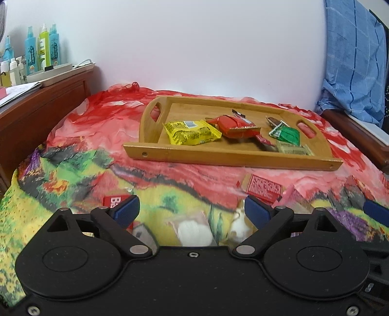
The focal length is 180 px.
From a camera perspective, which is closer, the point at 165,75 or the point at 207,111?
the point at 207,111

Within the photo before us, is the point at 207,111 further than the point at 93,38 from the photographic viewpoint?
No

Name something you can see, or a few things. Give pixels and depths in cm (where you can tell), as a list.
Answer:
- wooden headboard shelf [36,102]
- red box [263,188]: 22.2 cm
- pale flat packet [293,150]: 27.6 cm
- yellow packet [192,132]: 28.3 cm
- red packet [114,201]
- green packet [286,134]: 31.9 cm

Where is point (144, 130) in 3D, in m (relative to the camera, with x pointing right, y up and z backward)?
(-0.075, 0.035, -0.269)

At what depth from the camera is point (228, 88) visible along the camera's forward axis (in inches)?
26.17

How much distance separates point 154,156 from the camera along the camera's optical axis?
252 millimetres

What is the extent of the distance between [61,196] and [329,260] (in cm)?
27.1

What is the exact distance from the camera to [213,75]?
0.636 meters

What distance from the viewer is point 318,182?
0.243m

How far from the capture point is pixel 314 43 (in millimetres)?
528

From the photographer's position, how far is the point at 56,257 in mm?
43

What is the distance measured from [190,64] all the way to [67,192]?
22.99 inches

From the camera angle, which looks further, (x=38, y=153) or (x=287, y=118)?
(x=287, y=118)

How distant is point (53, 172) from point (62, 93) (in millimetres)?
297

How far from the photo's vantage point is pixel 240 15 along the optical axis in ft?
1.639

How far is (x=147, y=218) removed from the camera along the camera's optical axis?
183 millimetres

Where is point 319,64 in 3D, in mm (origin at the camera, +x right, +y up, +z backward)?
(548, 385, -577)

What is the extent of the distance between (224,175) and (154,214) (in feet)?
0.360
